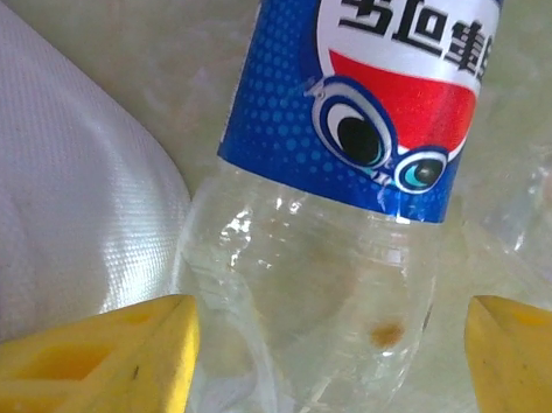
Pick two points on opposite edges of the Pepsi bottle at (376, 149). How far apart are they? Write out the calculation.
Physical span ≈ 5.1 cm
Edges: (231, 114), (457, 169)
Span in pixels = sqrt((457 - 231)^2 + (169 - 114)^2) = 233 px
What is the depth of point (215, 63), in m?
0.150
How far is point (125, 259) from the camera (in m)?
0.111
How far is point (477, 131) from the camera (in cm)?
14.3
